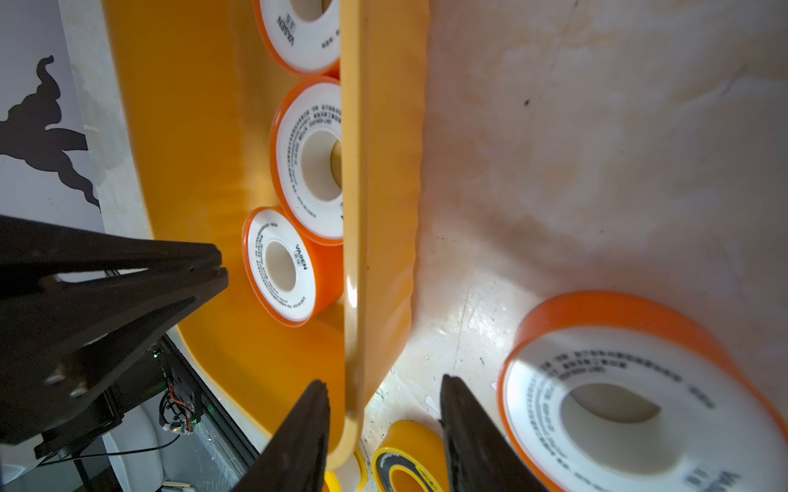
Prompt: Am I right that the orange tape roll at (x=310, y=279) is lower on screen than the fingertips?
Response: no

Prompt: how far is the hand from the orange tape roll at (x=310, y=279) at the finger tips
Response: roughly 7.8 centimetres

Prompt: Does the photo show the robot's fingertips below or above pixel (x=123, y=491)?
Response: above

